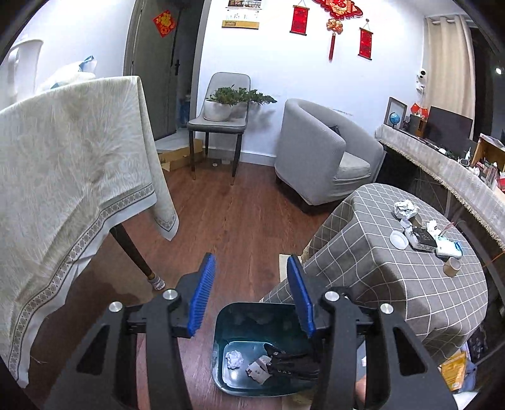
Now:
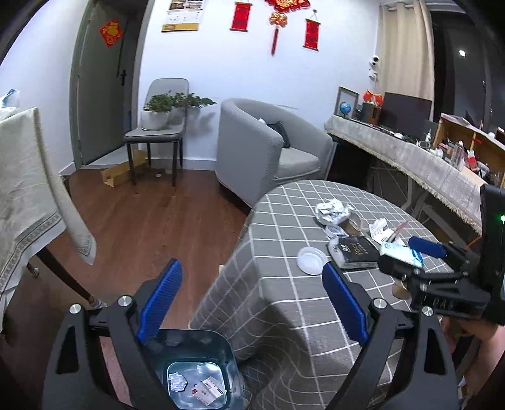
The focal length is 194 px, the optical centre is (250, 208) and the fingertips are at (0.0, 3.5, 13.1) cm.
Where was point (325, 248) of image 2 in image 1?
[403, 234]
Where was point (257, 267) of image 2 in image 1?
[369, 240]
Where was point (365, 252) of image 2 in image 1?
[428, 239]
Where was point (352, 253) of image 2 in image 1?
[421, 238]
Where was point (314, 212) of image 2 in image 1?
[391, 209]
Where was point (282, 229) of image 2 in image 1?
[375, 217]
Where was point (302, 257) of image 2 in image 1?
[393, 237]
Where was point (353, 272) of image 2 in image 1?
[421, 252]
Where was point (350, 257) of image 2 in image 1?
[421, 240]
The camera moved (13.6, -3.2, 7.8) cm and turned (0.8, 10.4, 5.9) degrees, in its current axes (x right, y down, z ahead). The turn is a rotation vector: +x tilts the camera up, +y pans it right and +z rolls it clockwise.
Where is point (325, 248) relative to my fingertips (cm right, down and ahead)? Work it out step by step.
Match in image 1: (403, 234)
Lens distortion: too large to triangulate
Depth by eye ≈ 26.4 cm
Right of the camera ≈ 10.8 cm
Down from the camera ≈ 5.8 cm
Offset = (right, down, depth) - fingertips = (10.8, 5.8, 26.4) - (0.0, 3.5, 13.1) = (10.8, 2.3, 13.3) cm
Between the fingers? no
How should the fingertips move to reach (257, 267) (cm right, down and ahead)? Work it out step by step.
Match in image 1: (369, 240)
Lens distortion: too large to triangulate
Depth by eye ≈ 22.2 cm
Right of the camera ≈ 0.8 cm
Down from the camera ≈ 7.0 cm
Offset = (right, down, depth) - fingertips = (0.8, 7.0, 22.2) - (0.0, 3.5, 13.1) = (0.8, 3.5, 9.1) cm
Between the fingers? no
